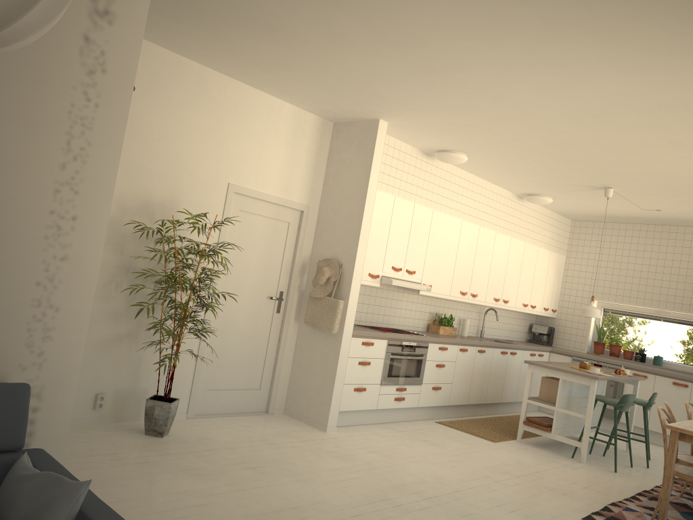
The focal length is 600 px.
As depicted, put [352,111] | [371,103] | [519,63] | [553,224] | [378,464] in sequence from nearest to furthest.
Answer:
[519,63] → [378,464] → [371,103] → [352,111] → [553,224]

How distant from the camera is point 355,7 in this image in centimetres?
340

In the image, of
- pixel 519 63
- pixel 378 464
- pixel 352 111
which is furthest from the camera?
pixel 352 111

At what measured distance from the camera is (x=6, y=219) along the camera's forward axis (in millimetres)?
2366

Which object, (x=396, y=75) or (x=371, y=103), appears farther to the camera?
(x=371, y=103)

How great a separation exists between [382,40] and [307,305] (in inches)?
108

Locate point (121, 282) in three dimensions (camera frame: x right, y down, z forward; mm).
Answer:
(-1704, 205, 4546)

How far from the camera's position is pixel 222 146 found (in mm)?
5078

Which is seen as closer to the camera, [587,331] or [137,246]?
[137,246]

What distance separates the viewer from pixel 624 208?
7.72m

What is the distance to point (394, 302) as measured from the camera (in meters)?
6.91

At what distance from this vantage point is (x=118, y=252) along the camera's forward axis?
4.51 m

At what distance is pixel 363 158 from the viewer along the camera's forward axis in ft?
18.4

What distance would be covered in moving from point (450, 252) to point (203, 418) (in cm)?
340

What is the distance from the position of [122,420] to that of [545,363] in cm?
430

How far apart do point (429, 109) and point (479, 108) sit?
0.44m

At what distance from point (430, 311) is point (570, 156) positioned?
261 centimetres

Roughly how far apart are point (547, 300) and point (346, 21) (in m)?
6.45

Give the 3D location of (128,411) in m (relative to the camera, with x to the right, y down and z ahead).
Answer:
(-1.70, 1.22, 4.68)

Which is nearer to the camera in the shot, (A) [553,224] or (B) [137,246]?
(B) [137,246]

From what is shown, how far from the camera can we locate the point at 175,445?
431cm

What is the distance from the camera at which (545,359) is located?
855 cm

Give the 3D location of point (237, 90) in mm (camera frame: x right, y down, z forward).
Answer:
(-934, -1410, 5126)
